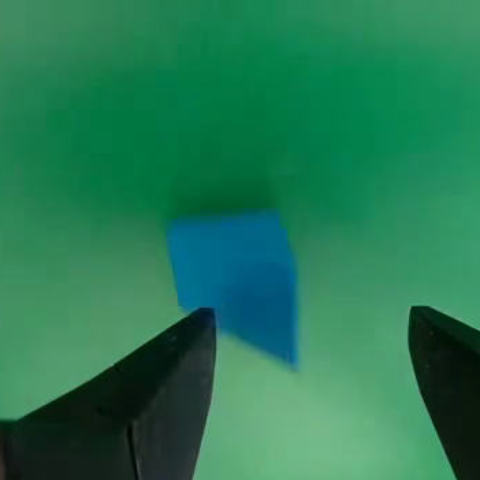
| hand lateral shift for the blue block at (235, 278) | 0.7 in left. |
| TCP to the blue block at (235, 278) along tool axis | 0.2 in. |
